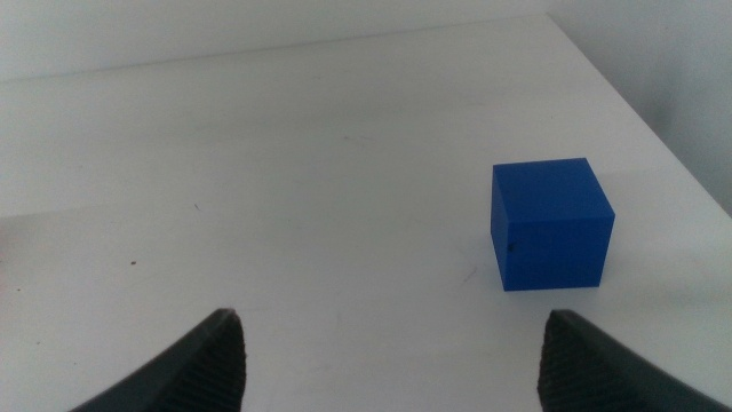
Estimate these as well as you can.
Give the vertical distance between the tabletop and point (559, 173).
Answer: approx. 51 mm
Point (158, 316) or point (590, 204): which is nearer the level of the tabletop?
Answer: point (158, 316)
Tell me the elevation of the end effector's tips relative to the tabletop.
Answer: approx. 125 mm
